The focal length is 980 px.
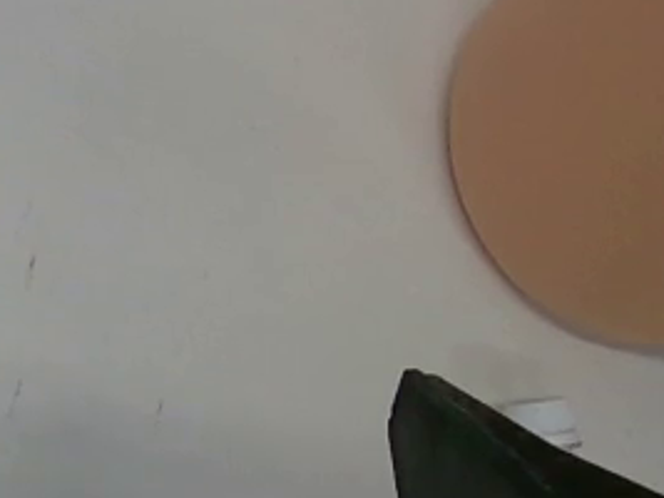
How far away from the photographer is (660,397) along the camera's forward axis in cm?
53.2

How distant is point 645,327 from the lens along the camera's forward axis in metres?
0.465

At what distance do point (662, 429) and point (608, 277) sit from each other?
0.133 m

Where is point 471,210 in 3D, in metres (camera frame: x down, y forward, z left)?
(-0.018, 0.493, -0.065)

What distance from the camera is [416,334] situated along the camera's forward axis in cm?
48.3

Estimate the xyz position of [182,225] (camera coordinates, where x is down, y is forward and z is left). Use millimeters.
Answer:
(-11, 447, 69)

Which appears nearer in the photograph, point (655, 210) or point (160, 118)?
point (655, 210)

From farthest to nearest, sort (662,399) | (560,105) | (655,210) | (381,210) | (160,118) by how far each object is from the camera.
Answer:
(662,399)
(381,210)
(160,118)
(560,105)
(655,210)

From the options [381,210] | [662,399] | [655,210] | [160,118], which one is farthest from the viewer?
[662,399]

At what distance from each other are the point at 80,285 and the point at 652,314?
24.8cm

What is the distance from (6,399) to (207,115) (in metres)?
0.161

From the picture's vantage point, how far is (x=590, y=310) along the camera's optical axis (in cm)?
47.1

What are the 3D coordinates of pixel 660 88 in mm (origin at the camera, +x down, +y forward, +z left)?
(-55, 358, -110)

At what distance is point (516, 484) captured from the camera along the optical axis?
10.2cm

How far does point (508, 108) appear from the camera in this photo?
1.471ft

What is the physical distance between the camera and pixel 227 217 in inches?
17.95

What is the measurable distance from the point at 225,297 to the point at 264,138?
8.0 centimetres

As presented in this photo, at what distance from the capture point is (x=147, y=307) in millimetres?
434

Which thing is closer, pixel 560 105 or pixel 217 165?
pixel 560 105

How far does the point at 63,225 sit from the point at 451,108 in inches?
7.92

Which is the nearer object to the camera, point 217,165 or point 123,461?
point 123,461

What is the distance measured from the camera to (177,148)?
0.452 metres

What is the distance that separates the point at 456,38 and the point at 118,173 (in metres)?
0.194
